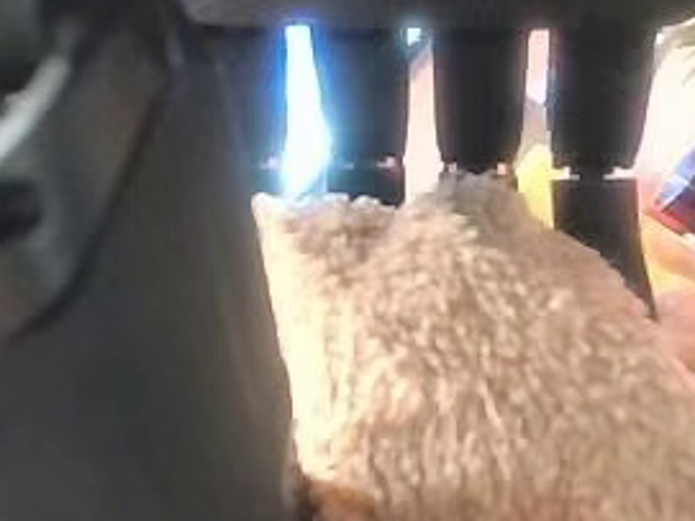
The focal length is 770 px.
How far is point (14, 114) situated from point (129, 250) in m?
0.012

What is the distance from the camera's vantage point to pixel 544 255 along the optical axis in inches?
3.12

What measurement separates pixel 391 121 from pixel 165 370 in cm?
7.9

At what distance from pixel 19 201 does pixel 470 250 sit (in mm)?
43

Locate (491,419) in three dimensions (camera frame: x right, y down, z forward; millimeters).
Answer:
(14, 15, 72)

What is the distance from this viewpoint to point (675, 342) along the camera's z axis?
0.270ft

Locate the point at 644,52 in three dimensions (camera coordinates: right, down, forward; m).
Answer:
(0.045, -0.031, 0.111)

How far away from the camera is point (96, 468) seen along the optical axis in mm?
63

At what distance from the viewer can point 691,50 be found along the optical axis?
1.307ft

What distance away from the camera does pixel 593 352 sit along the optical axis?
74 mm

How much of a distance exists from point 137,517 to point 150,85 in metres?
0.035

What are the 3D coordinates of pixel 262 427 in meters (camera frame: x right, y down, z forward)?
(-0.007, 0.015, 0.071)

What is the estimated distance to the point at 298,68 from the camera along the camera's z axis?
119mm

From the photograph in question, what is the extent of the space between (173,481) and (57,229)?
0.079 ft

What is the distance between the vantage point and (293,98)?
120mm

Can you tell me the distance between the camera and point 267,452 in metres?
0.072

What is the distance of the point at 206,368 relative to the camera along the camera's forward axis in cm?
6.5
